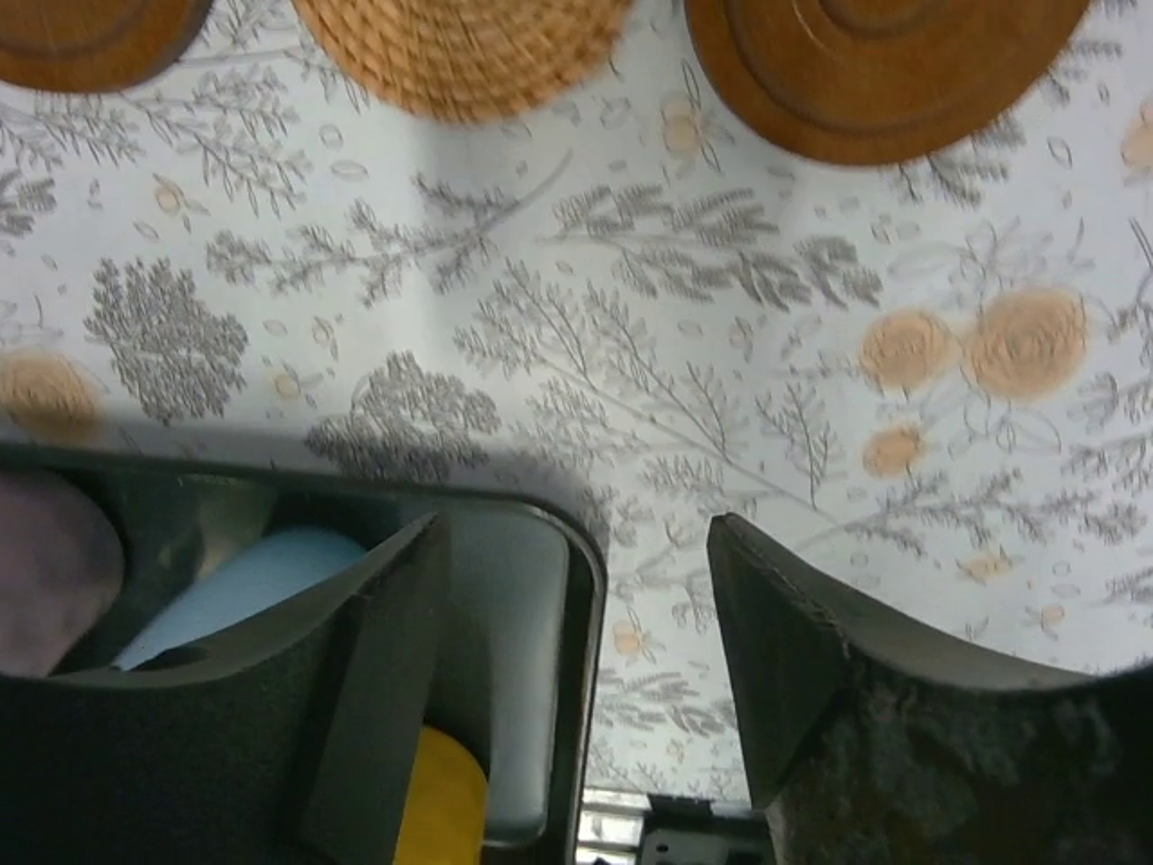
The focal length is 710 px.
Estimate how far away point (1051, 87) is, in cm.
20.4
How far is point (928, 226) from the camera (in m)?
0.223
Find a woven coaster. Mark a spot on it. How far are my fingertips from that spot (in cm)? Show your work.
Where the fingertips would meet: at (579, 529), depth ~ 14.9 cm
Woven coaster: at (465, 62), depth ~ 20.5 cm
Ahead = object depth - fingertip depth = 20.5 - 14.9 = 5.6 cm
Right of the fingertips ~ -3.4 cm
Down from the fingertips ~ -12.9 cm
Straight-line distance = sqrt(ahead**2 + right**2 + down**2) = sqrt(5.6**2 + (-3.4)**2 + (-12.9)**2) = 14.5 cm
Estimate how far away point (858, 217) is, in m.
0.223
